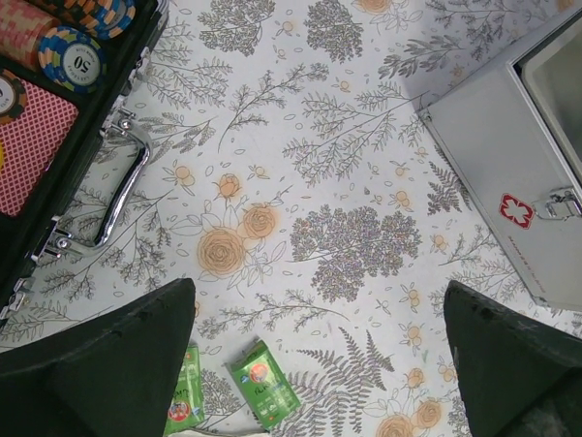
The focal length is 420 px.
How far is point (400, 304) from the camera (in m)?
0.401
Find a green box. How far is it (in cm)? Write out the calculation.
Location: (260, 380)
Edges: (246, 356), (283, 417)
Size in pixels = √((283 - 246)² + (417 - 356)²) = 71 px
Physical size ≈ 6.0 cm
Distance = focal length · physical size / size in pixels = 420 · 6.0 / 71 = 35.5 cm
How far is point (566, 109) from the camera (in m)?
0.368
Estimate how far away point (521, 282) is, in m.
0.450
